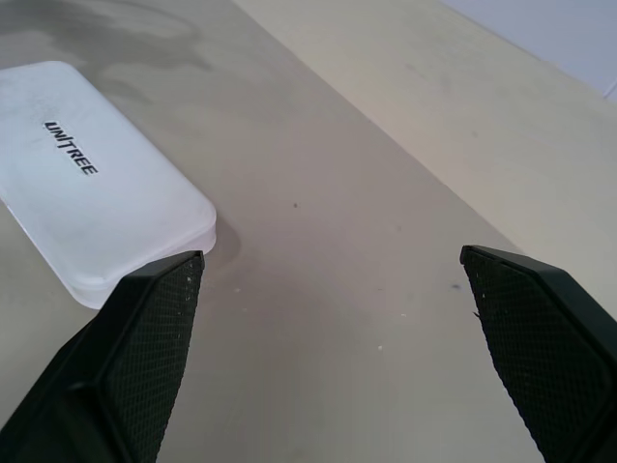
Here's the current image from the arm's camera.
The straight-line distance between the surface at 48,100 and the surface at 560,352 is 28.0cm.
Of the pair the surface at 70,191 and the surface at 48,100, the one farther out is the surface at 48,100.
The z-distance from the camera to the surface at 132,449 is 6.1cm.
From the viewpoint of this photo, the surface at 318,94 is 37.3cm away.
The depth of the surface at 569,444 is 6.3cm.
